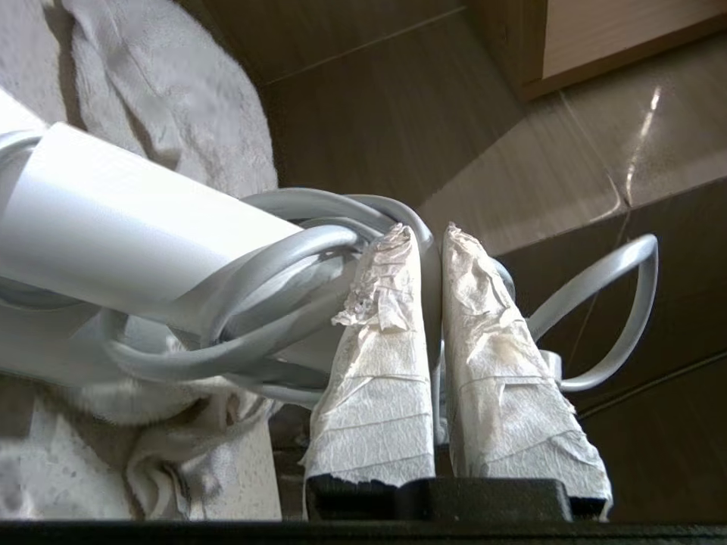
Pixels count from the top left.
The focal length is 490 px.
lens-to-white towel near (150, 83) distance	25.8 centimeters
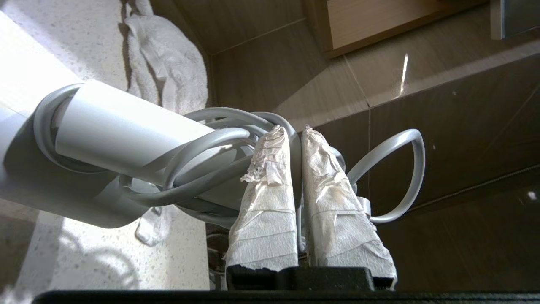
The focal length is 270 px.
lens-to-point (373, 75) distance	48.1 centimeters
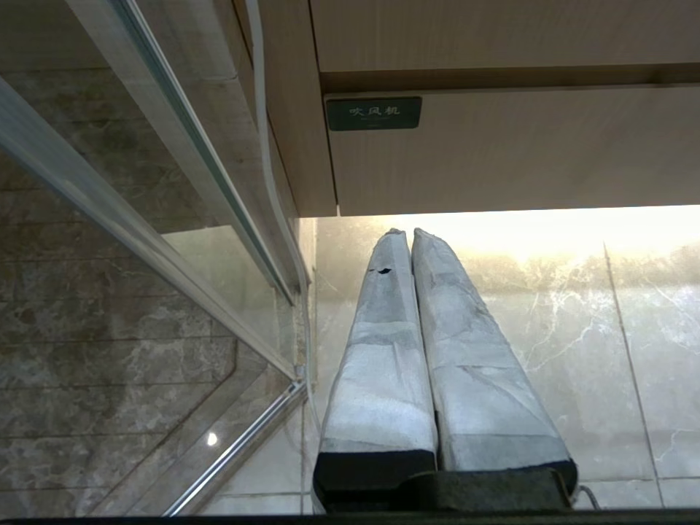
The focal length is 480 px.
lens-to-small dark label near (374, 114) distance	46.9 centimeters
